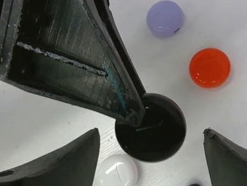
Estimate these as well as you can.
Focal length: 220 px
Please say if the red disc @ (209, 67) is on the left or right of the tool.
right
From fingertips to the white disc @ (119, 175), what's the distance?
12.6 cm
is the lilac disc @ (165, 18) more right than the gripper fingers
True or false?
true
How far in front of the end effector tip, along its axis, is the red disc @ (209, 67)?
11.5 cm
